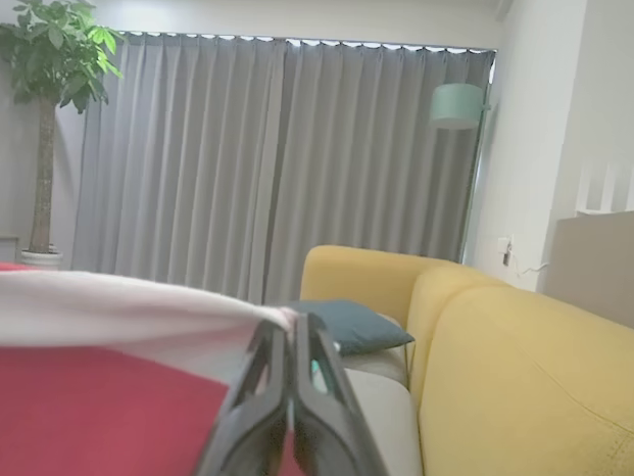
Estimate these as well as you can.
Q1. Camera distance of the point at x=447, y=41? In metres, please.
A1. 3.631 m

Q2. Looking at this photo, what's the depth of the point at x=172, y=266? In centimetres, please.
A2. 392.0 cm

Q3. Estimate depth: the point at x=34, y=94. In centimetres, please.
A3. 322.6 cm

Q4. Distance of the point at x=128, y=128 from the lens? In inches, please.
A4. 155.6 in

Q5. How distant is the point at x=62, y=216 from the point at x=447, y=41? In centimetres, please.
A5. 308.3 cm

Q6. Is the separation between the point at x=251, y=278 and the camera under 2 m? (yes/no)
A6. No

